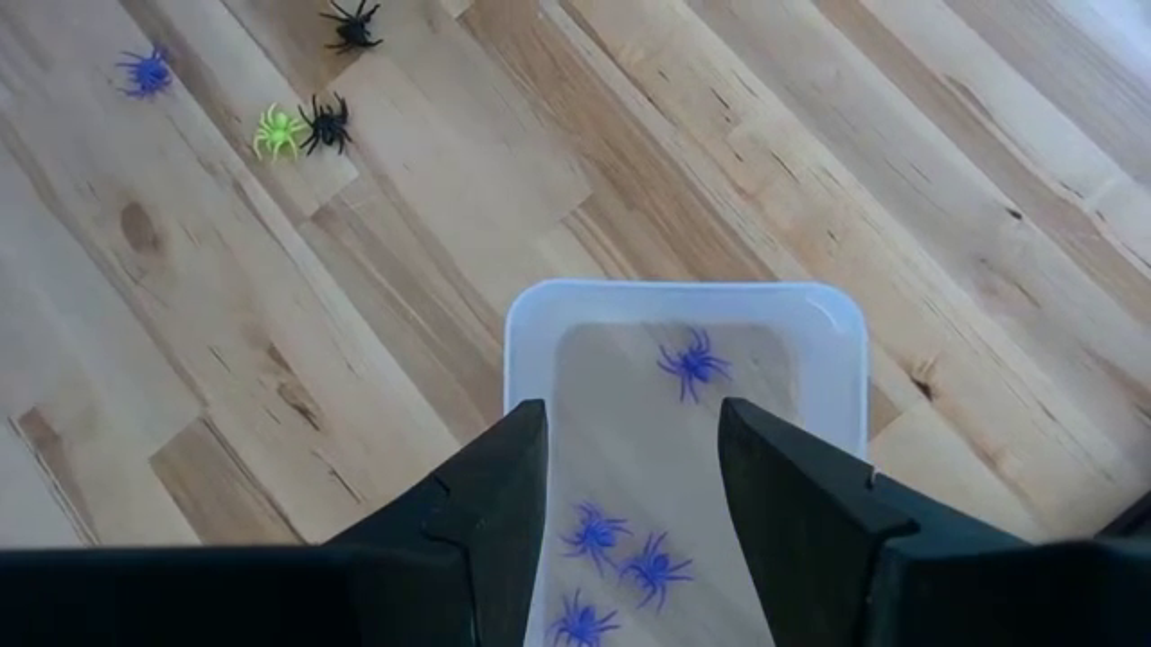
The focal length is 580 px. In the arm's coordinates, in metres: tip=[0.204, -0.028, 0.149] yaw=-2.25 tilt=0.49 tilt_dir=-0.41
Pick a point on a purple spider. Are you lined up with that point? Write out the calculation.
Purple spider: pixel (693, 365)
Where the gripper would land: (661, 403)
Gap right in the image ≈ 0.015 m
Gap up in the image ≈ 0.017 m
Image right, in the arm's axes = (cos(yaw), sin(yaw)) = (cos(-2.25), sin(-2.25)) = (-0.628, -0.778)
Image up, in the arm's axes = (-sin(yaw), cos(yaw)) = (0.778, -0.628)
Move = gap right × image right + gap up × image up = 0.015 × (-0.628, -0.778) + 0.017 × (0.778, -0.628) = (0.004, -0.022) m
New position = tip + move = (0.204, -0.028) + (0.004, -0.022) = (0.208, -0.050) m
Distance to move = √(0.004² + (-0.022)²) = 0.022 m
Lined up (within 0.02 m)? 0.022 ≥ 0.02, so no
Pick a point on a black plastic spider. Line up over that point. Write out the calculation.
Black plastic spider: pixel (353, 33)
Where the gripper would land: (661, 403)
Gap right in the image ≈ -0.158 m
Gap up in the image ≈ 0.191 m
Image right, in the arm's axes = (cos(yaw), sin(yaw)) = (cos(-2.25), sin(-2.25)) = (-0.628, -0.778)
Image up, in the arm's axes = (-sin(yaw), cos(yaw)) = (0.778, -0.628)
Move = gap right × image right + gap up × image up = -0.158 × (-0.628, -0.778) + 0.191 × (0.778, -0.628) = (0.248, 0.003) m
New position = tip + move = (0.204, -0.028) + (0.248, 0.003) = (0.452, -0.025) m
Distance to move = √(0.248² + 0.003²) = 0.248 m
Lined up before the move (within 0.02 m)? 0.248 ≥ 0.02, so no
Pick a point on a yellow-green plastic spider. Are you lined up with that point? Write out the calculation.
Yellow-green plastic spider: pixel (277, 128)
Where the gripper would land: (661, 403)
Gap right in the image ≈ -0.198 m
Gap up in the image ≈ 0.141 m
Image right, in the arm's axes = (cos(yaw), sin(yaw)) = (cos(-2.25), sin(-2.25)) = (-0.628, -0.778)
Image up, in the arm's axes = (-sin(yaw), cos(yaw)) = (0.778, -0.628)
Move = gap right × image right + gap up × image up = -0.198 × (-0.628, -0.778) + 0.141 × (0.778, -0.628) = (0.234, 0.065) m
New position = tip + move = (0.204, -0.028) + (0.234, 0.065) = (0.438, 0.037) m
Distance to move = √(0.234² + 0.065²) = 0.243 m
Lined up (within 0.02 m)? 0.243 ≥ 0.02, so no
